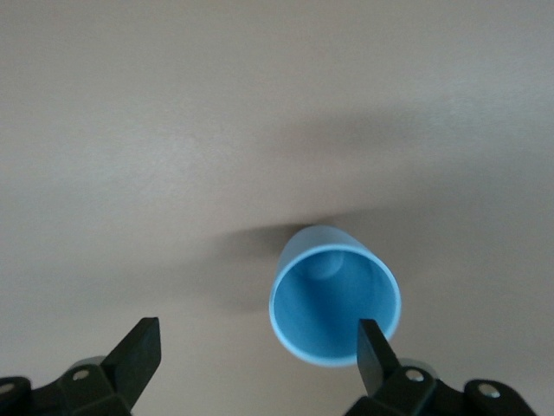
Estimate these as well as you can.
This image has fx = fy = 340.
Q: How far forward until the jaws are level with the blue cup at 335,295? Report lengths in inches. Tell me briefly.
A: Something like 4.2 inches.
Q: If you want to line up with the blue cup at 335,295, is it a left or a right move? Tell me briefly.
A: Confirmed: right.
